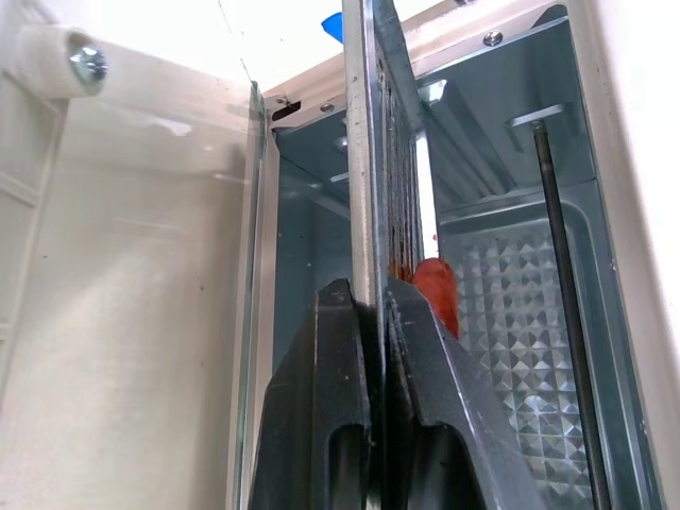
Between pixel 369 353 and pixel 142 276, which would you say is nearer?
pixel 369 353

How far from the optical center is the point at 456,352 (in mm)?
66

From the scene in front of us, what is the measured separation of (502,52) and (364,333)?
0.179m

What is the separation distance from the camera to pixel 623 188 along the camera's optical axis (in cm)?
14.6

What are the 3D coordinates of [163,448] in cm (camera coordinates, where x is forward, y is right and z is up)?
(20.8, -8.6, -9.7)

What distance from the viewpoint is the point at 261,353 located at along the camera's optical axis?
0.760 ft

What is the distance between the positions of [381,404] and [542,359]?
0.272 meters

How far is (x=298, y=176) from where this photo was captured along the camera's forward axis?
10.90 inches

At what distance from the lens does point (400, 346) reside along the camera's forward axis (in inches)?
2.59

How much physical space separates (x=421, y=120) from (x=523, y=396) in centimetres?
21.5

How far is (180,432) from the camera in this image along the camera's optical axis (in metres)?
0.219

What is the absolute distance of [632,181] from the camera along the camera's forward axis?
0.144m

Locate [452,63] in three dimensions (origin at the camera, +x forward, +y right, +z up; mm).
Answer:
(204, 58, 94)

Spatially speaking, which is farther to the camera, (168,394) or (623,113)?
(168,394)

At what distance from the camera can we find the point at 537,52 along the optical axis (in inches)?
7.46

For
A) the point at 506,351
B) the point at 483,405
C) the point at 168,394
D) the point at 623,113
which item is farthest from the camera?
the point at 506,351
